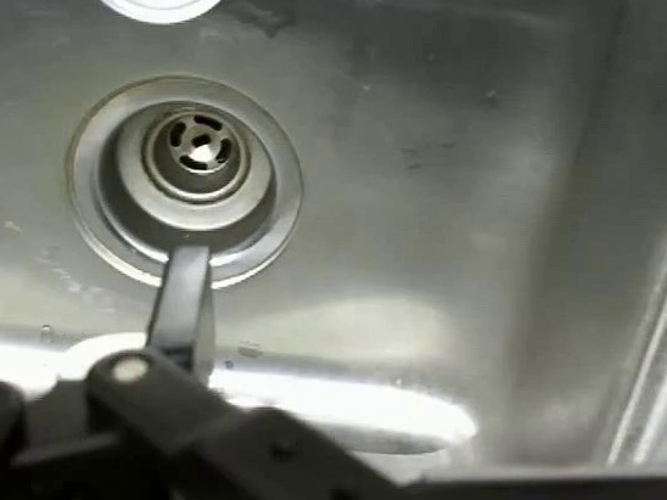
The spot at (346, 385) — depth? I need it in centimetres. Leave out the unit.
48.4

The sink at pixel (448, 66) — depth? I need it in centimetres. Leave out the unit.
39.3

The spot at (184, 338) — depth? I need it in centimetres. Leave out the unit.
12.7

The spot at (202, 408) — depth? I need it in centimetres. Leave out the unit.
10.6

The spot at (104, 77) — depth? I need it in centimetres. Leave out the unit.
39.8

